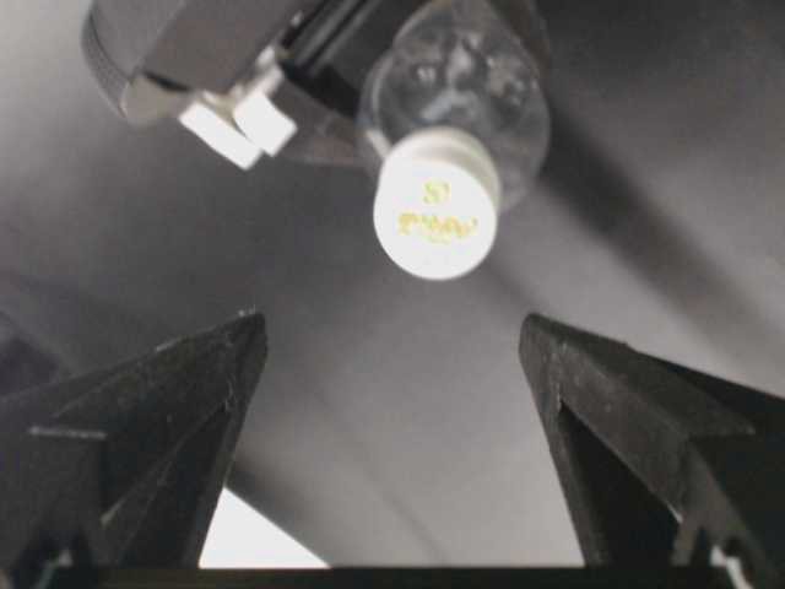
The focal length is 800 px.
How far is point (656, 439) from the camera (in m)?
0.094
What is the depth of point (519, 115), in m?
0.257
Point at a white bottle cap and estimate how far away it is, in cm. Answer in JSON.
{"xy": [439, 184], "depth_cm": 19.7}
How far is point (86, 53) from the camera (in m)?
0.206
